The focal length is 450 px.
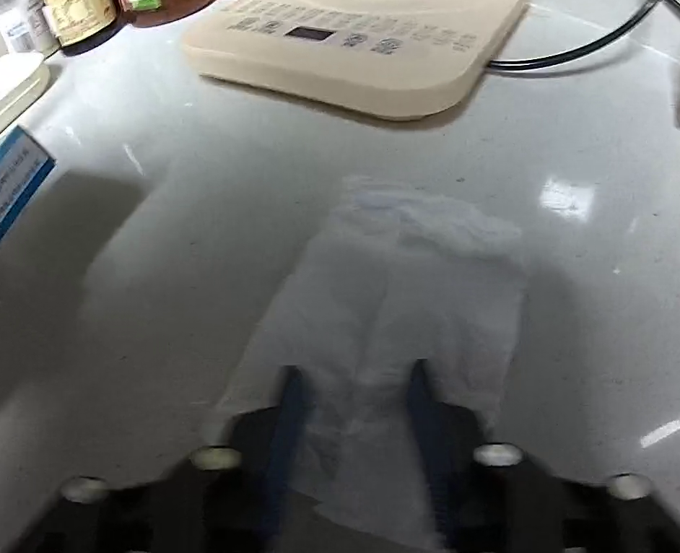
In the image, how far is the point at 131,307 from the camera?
0.155m

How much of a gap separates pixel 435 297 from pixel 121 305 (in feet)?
0.382

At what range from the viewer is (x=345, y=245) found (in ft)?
0.536

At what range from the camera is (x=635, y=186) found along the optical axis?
0.563 ft

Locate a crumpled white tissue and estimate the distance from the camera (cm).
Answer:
(411,294), 15.0 cm

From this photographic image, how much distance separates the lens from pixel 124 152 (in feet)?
0.685

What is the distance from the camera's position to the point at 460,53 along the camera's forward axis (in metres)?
0.188

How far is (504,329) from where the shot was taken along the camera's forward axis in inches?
5.49

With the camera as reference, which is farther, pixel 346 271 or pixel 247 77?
pixel 247 77

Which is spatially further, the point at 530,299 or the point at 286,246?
the point at 286,246

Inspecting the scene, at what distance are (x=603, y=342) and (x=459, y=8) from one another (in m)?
0.202

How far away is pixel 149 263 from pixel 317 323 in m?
0.075

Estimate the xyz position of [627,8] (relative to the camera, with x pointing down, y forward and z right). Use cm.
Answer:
(-20.3, 23.9, 21.8)

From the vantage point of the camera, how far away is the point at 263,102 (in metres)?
0.220

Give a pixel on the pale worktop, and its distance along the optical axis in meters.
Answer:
(606, 229), 0.159 meters

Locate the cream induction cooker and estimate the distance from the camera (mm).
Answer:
[367, 45], 197 mm

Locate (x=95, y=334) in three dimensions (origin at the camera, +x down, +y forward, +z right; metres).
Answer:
(0.023, 0.150, -0.093)

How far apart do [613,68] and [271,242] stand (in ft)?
0.824

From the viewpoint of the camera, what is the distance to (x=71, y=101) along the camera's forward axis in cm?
25.3
